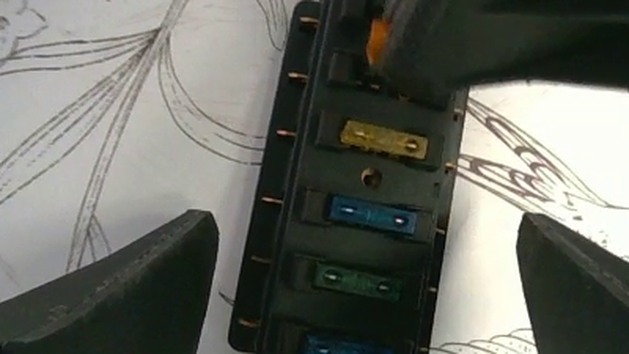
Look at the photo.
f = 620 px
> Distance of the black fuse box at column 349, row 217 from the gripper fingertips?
0.5 in.
